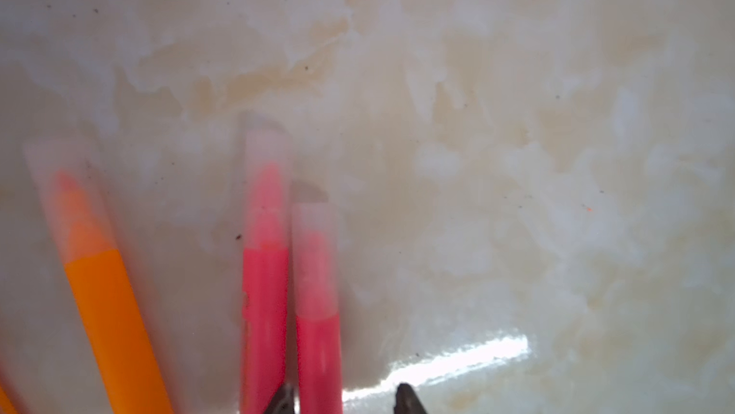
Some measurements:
Prompt: Pushing it away from the image centre, which direction does the orange pen @ (63, 172) go: left or right?
Response: left

Prompt: Printed on a clear overhead transparency and flipped over, which side of the orange pen @ (63, 172) would the pink-red pen @ (311, 216) show up on, right or left?
Response: left

